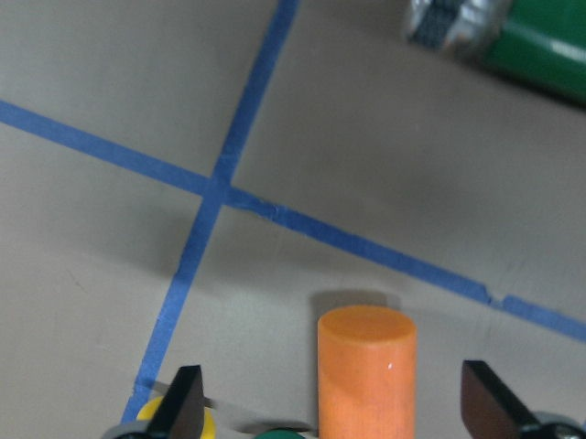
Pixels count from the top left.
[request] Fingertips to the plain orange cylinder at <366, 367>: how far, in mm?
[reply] 41 millimeters
